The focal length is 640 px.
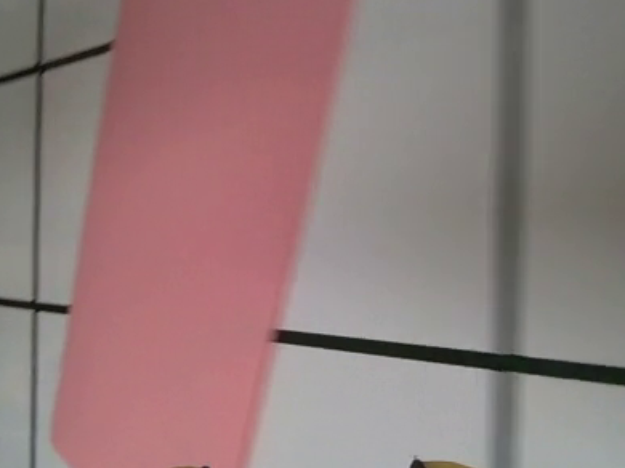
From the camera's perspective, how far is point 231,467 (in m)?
0.193

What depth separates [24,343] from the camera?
265 mm

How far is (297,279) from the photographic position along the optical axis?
18.1 cm

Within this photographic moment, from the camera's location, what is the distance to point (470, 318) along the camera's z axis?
5.93 inches

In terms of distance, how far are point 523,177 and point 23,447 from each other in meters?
0.235

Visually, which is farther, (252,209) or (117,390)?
(117,390)

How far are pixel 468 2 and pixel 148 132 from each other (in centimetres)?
11.8

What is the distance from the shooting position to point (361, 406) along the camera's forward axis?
0.167m

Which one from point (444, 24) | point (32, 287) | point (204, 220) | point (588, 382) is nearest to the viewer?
point (588, 382)

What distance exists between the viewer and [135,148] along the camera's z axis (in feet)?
0.741

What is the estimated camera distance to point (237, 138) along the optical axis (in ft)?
0.646

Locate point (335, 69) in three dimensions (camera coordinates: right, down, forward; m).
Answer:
(0.006, -0.045, 0.176)

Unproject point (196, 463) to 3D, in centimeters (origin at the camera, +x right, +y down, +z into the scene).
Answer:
(-3.8, 7.5, 20.2)

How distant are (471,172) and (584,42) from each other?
0.119 feet

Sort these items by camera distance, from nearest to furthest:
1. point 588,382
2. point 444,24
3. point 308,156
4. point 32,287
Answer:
point 588,382 < point 444,24 < point 308,156 < point 32,287

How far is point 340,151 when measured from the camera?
17.4cm

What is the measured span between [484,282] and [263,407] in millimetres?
78

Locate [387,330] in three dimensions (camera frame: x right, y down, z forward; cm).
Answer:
(1.9, 2.5, 16.4)

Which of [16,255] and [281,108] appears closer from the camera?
[281,108]

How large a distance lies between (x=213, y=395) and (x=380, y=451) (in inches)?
2.41

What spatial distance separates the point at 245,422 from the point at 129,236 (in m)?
0.081

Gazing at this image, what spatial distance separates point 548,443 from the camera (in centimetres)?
13.9

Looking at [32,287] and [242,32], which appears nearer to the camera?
[242,32]
